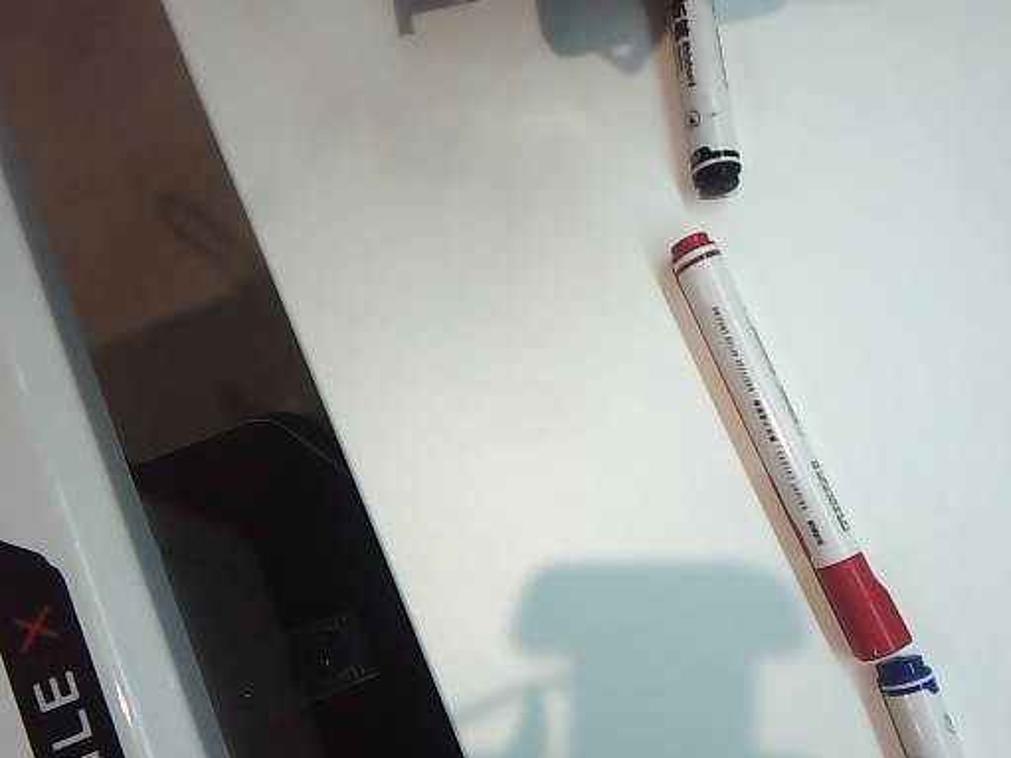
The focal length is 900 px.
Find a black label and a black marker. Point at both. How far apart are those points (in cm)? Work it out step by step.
Black label: at (48, 753), depth ≈ 28.8 cm
Black marker: at (705, 99), depth ≈ 30.2 cm
Difference across the image ≈ 30.1 cm
Depth difference = 30.2 − 28.8 = 1.4 cm
Distance = √(difference across the image² + depth difference²) = √(30.1² + 1.4²) = 30.1 cm
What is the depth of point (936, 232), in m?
0.302
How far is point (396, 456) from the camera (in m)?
0.299
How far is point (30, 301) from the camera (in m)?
0.318
